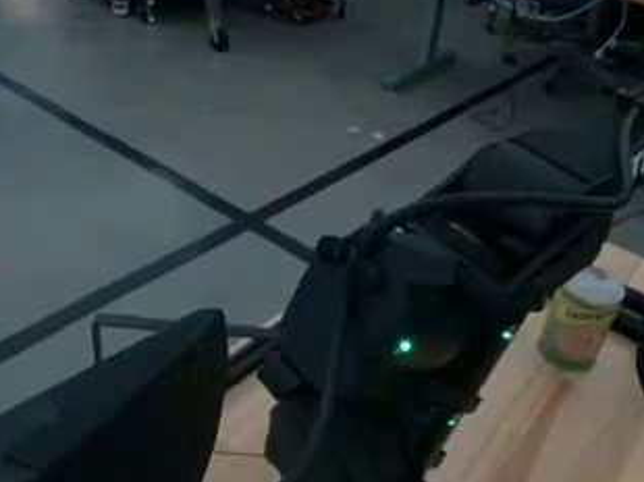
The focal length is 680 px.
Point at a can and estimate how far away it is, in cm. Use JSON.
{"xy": [584, 302], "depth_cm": 69.8}
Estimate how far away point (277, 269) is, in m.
2.22
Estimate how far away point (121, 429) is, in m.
0.07
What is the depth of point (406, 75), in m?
3.71
